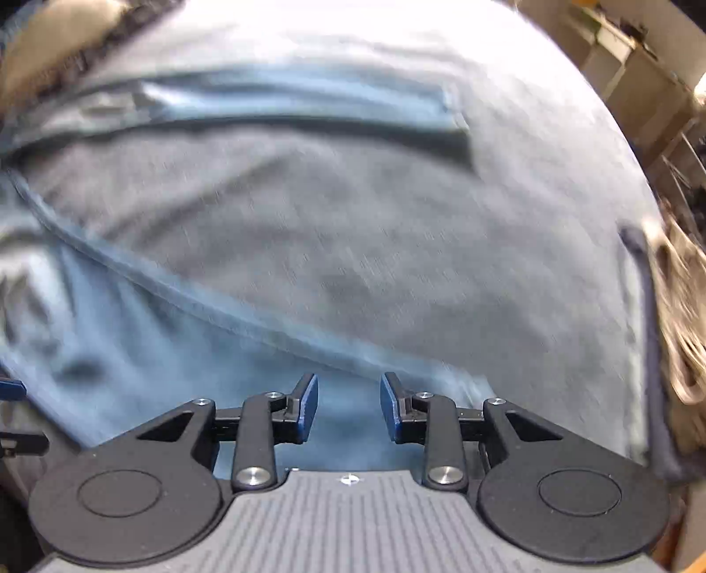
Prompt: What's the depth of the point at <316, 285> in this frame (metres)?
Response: It's roughly 0.220 meters from the lens.

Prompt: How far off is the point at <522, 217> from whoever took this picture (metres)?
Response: 0.281 meters, roughly.

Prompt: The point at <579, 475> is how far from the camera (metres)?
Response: I'd say 0.049 meters.

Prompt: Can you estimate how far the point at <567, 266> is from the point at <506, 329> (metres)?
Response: About 0.107 meters.

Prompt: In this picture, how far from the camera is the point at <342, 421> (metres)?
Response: 0.185 meters.

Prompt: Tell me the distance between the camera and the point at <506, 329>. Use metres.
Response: 0.232 meters.

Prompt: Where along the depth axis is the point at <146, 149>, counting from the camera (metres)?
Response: The point at <146, 149> sits about 0.268 meters away.

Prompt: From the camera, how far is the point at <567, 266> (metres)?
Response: Maybe 0.264 meters.

